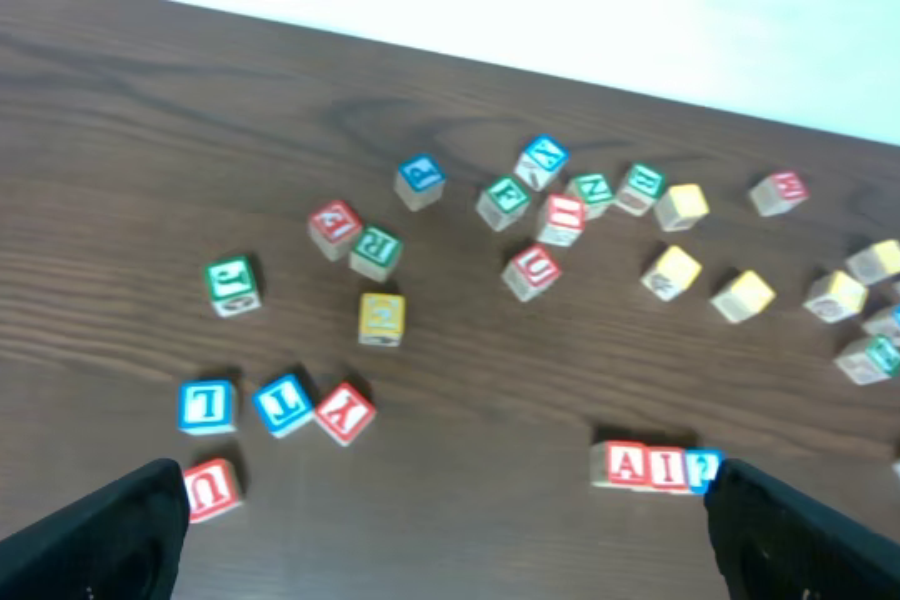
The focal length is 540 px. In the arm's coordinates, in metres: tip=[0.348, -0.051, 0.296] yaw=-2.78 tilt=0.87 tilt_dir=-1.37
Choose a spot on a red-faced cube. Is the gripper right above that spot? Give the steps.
Red-faced cube: at (347, 410)
Going straight down, the gripper lands at: (358, 516)
Offset right in the picture ≈ -0.014 m
Offset up in the picture ≈ 0.066 m
Picture right, in the arm's axes = (cos(yaw), sin(yaw)) = (cos(-2.78), sin(-2.78)) = (-0.935, -0.354)
Picture up, in the arm's axes = (-sin(yaw), cos(yaw)) = (0.354, -0.935)
Move = offset right · picture right + offset up · picture up = -0.014 · (-0.935, -0.354) + 0.066 · (0.354, -0.935) = (0.036, -0.057) m
New position = tip + move = (0.348, -0.051) + (0.036, -0.057) = (0.384, -0.108) m
Length of the move = √(0.036² + (-0.057)²) = 0.067 m
Lined up (within 0.02 m)? 0.067 ≥ 0.02, so no
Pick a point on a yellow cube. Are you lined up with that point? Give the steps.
Yellow cube: at (380, 305)
Going straight down, the gripper lands at: (358, 516)
Offset right in the picture ≈ 0.005 m
Offset up in the picture ≈ 0.143 m
Picture right, in the arm's axes = (cos(yaw), sin(yaw)) = (cos(-2.78), sin(-2.78)) = (-0.935, -0.354)
Picture up, in the arm's axes = (-sin(yaw), cos(yaw)) = (0.354, -0.935)
Move = offset right · picture right + offset up · picture up = 0.005 · (-0.935, -0.354) + 0.143 · (0.354, -0.935) = (0.046, -0.135) m
New position = tip + move = (0.348, -0.051) + (0.046, -0.135) = (0.394, -0.186) m
Length of the move = √(0.046² + (-0.135)²) = 0.143 m
Lined up (within 0.02 m)? 0.143 ≥ 0.02, so no
